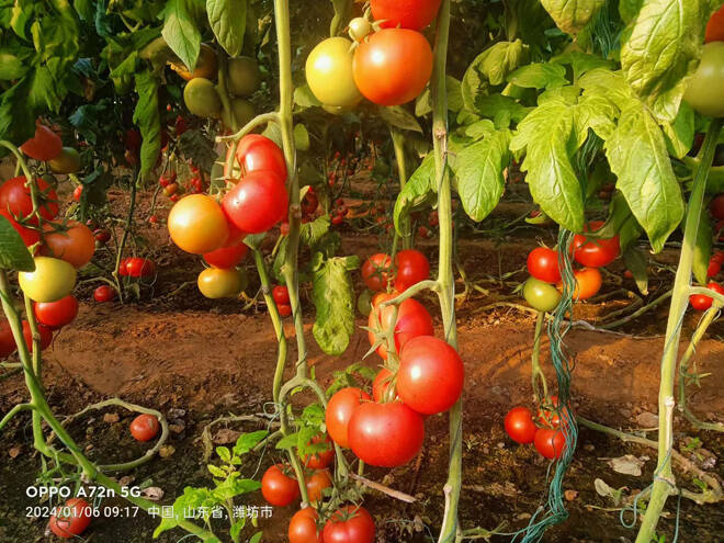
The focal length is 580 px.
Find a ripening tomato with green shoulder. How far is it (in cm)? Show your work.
Position in the image: (393, 66)
Endpoints: (358, 88), (428, 43)
Span in pixels = sqrt((428 - 358)**2 + (88 - 43)**2) = 83 px
Physical span ~ 7.3 cm
Distance = focal length * physical span / span in pixels = 580 * 7.3 / 83 = 51.0 cm
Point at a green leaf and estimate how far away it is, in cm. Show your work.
Position in the image: (645, 174)
Endpoints: (626, 109), (663, 247)
Span in pixels = sqrt((663 - 626)**2 + (247 - 109)**2) = 143 px
Physical span ~ 11.2 cm
Distance = focal length * physical span / span in pixels = 580 * 11.2 / 143 = 45.4 cm
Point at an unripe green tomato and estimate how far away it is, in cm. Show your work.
Position in the image: (332, 72)
Endpoints: (326, 40), (339, 105)
Span in pixels = sqrt((339 - 326)**2 + (105 - 40)**2) = 66 px
Physical span ~ 6.6 cm
Distance = focal length * physical span / span in pixels = 580 * 6.6 / 66 = 58.0 cm
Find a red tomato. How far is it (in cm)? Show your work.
Position in the image: (429, 375)
Endpoints: (425, 336), (433, 414)
Span in pixels = sqrt((433 - 425)**2 + (414 - 336)**2) = 78 px
Physical span ~ 6.7 cm
Distance = focal length * physical span / span in pixels = 580 * 6.7 / 78 = 49.8 cm
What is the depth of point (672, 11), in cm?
37.8
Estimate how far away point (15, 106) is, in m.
0.72
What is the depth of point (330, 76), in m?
0.56
